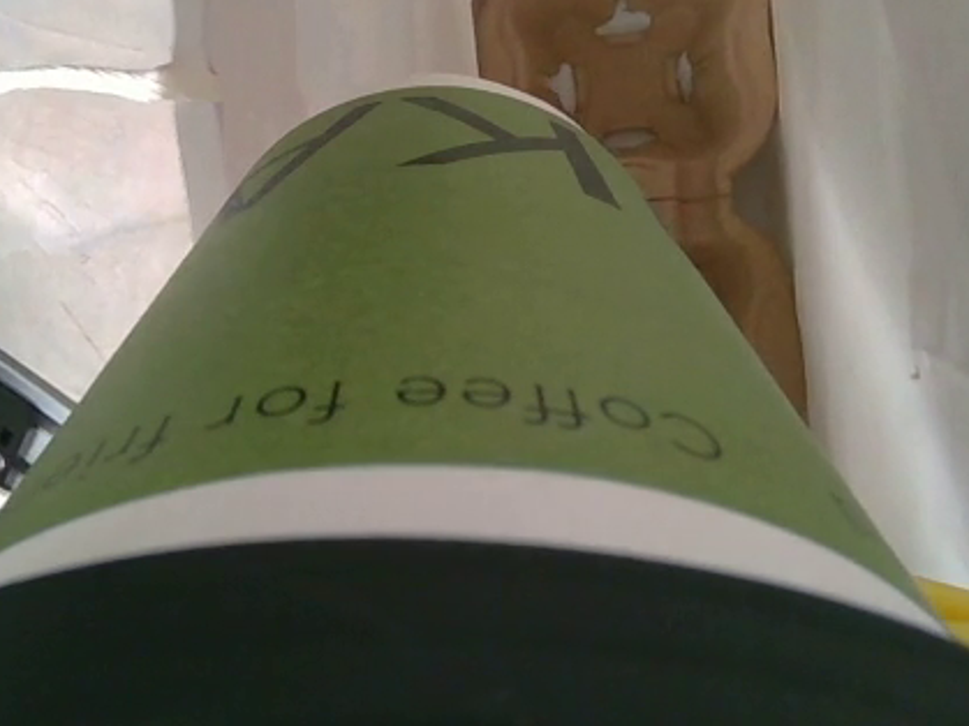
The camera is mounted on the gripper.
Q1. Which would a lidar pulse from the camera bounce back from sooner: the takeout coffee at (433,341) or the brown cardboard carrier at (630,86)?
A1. The takeout coffee.

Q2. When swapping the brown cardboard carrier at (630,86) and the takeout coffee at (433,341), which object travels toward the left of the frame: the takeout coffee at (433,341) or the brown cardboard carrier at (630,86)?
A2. The brown cardboard carrier.

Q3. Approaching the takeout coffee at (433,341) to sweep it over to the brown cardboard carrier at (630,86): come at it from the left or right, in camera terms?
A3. Left.

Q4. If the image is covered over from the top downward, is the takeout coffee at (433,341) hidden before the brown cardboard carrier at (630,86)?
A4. No.

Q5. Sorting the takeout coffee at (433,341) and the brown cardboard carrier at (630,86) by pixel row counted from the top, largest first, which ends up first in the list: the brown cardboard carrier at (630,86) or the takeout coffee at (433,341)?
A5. The takeout coffee.

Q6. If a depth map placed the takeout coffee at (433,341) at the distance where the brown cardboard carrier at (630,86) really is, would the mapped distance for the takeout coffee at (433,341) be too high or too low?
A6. Too high.

